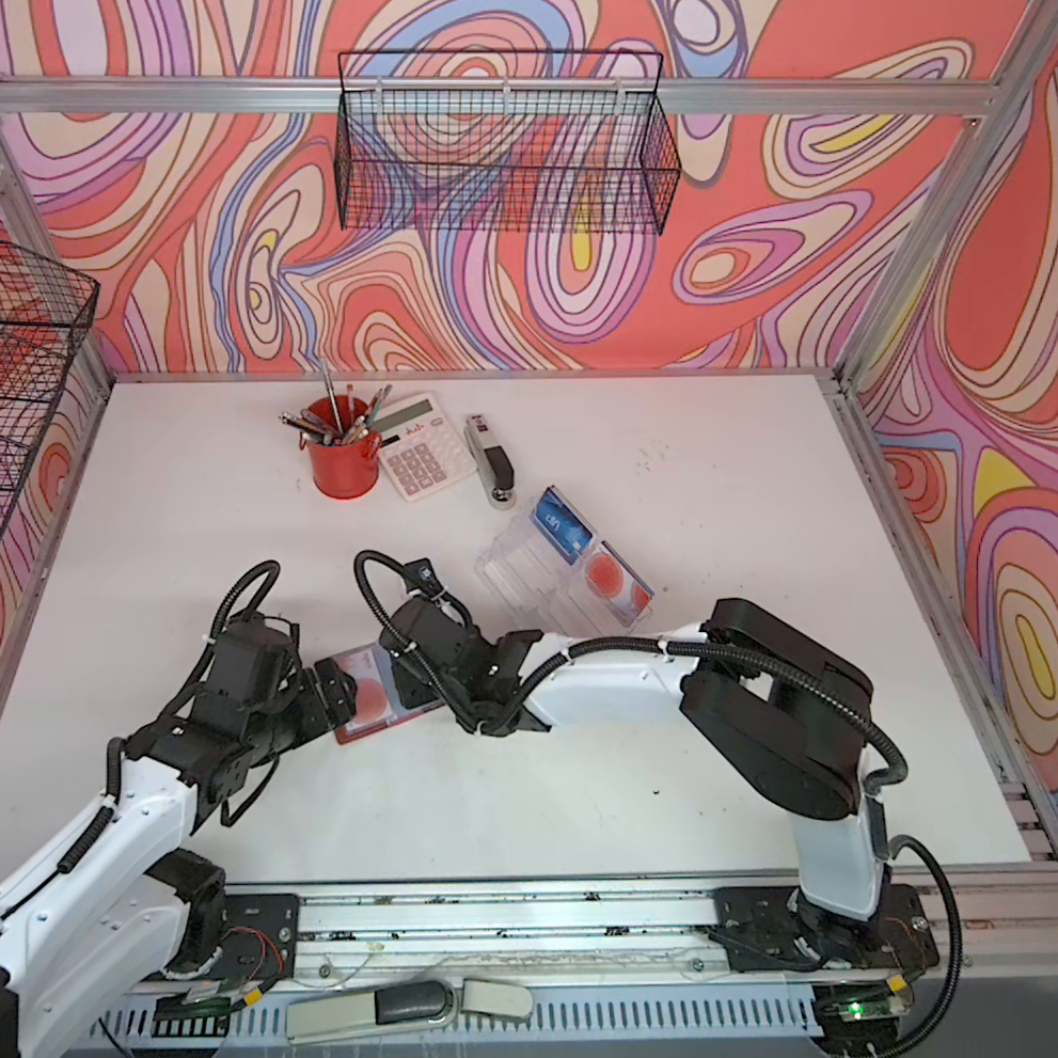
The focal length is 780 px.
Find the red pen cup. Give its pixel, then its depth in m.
(342, 441), 0.989 m
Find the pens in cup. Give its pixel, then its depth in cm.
(340, 426), 105.6 cm
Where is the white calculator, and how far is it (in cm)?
(430, 457), 111.4 cm
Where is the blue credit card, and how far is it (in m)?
(556, 519), 0.955 m
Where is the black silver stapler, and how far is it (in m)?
(498, 470), 1.055 m
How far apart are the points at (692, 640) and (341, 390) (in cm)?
63.7
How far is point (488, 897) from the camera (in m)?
0.782
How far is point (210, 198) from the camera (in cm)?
104.9
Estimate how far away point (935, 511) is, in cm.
107.5
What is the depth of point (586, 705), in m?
0.615
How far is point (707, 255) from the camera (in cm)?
113.3
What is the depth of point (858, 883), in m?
0.601
